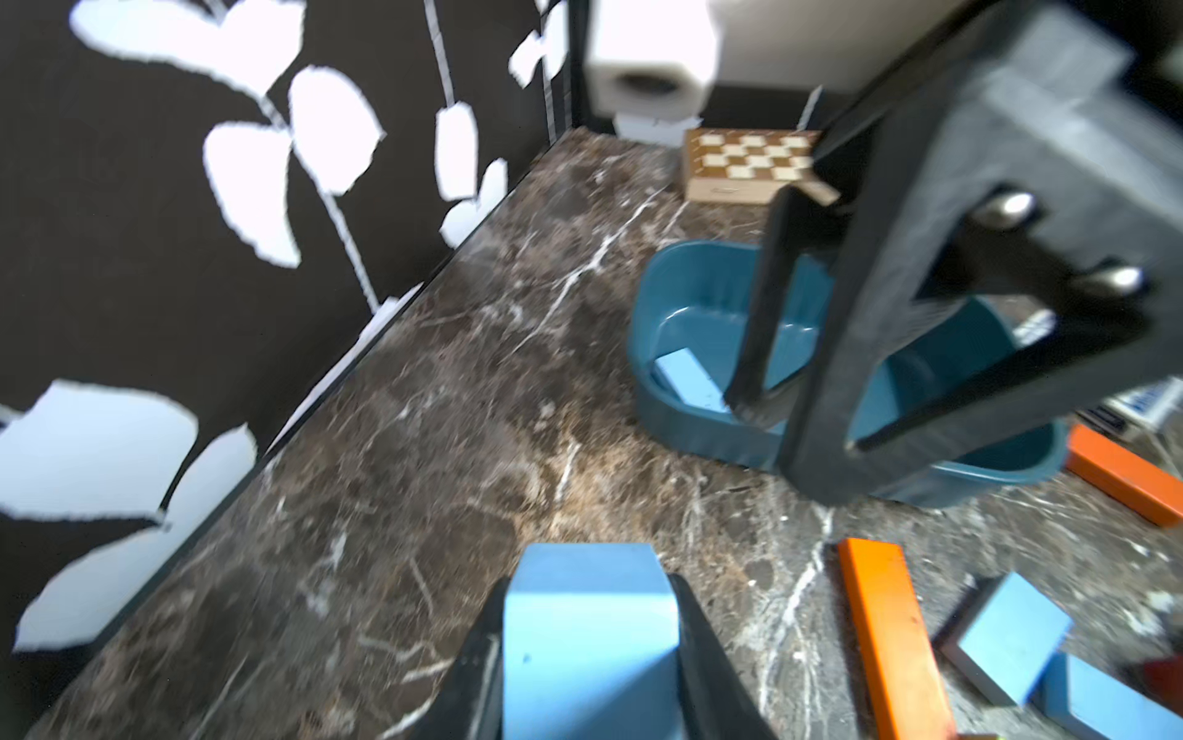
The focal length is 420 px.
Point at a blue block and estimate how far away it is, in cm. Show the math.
Position in the image: (1004, 643)
Endpoints: (974, 685), (1045, 596)
Size in pixels = √((1045 − 974)² + (685 − 596)²) = 114 px
True size ≈ 6.2 cm
Depth = focal length × true size ÷ size in pixels = 420 × 6.2 ÷ 114 = 22.8 cm
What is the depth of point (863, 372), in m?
0.09
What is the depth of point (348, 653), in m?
0.23
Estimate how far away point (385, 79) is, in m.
0.34
